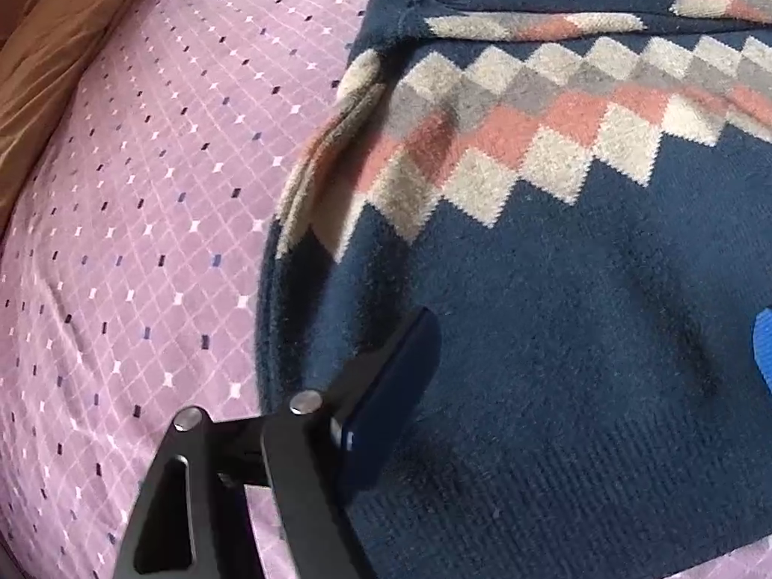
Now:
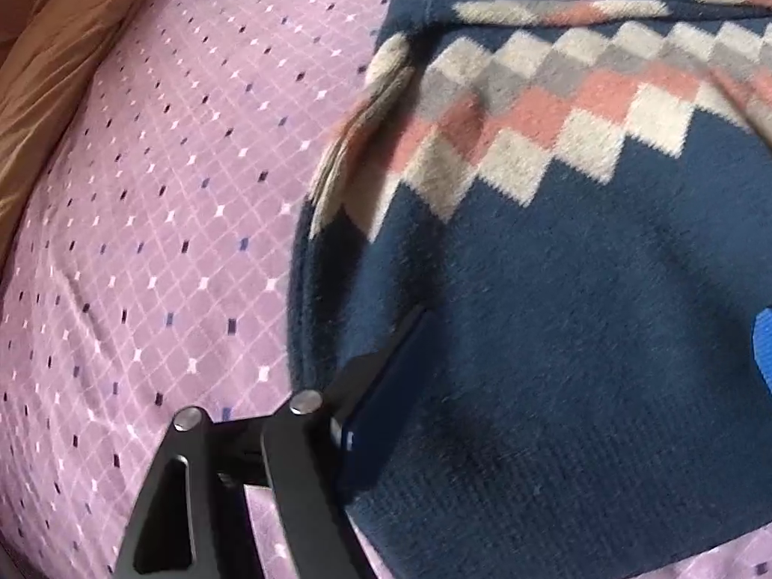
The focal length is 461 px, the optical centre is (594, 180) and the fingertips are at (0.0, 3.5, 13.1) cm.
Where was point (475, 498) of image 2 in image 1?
[436, 520]
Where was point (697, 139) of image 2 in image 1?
[667, 160]
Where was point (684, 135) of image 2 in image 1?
[654, 157]
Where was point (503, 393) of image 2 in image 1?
[464, 417]
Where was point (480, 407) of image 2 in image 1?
[441, 431]
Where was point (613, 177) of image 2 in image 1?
[578, 199]
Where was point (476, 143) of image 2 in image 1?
[442, 163]
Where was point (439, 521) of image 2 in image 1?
[401, 541]
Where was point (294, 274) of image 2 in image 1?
[262, 295]
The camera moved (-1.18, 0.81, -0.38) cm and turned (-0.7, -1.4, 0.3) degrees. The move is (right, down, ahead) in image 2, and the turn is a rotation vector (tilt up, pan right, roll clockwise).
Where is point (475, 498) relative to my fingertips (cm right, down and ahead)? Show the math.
Same point in image 1: (436, 520)
Lens distortion: too large to triangulate
Depth: about 14.3 cm
Right of the camera: about -4.6 cm
Down from the camera: about 12.3 cm
From the fingertips = (right, down, depth) - fingertips = (-4.6, 12.3, 14.3) - (0.0, 3.5, 13.1) = (-4.6, 8.8, 1.2) cm
Between the fingers? no
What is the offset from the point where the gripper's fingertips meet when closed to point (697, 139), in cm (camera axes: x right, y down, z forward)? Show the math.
Same point in image 1: (667, 160)
Lens distortion: too large to triangulate
Depth: about 25.0 cm
Right of the camera = (x - centre x) * depth / focal length = (697 - 594) * 25.0 / 461 = 5.6 cm
Down from the camera = (y - centre y) * depth / focal length = (139 - 180) * 25.0 / 461 = -2.2 cm
From the fingertips = (right, down, depth) - fingertips = (5.6, -2.2, 25.0) - (0.0, 3.5, 13.1) = (5.6, -5.7, 11.9) cm
Between the fingers? no
